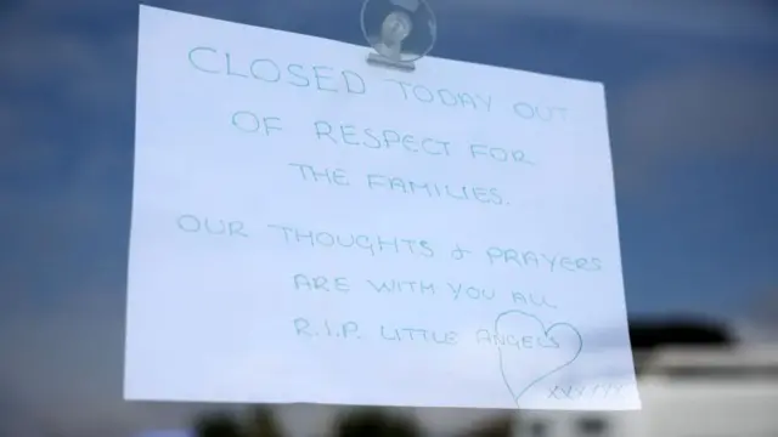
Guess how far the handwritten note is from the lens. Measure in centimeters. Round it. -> Estimated at 108 centimeters.
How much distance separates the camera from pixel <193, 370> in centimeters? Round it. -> Around 101 centimeters.
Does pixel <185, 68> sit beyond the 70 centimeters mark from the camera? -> Yes
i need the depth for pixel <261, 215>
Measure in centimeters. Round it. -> I'd say 106 centimeters.
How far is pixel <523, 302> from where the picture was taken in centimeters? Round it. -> 110 centimeters, roughly.
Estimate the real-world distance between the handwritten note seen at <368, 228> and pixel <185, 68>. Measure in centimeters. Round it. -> Around 14 centimeters, point to point.
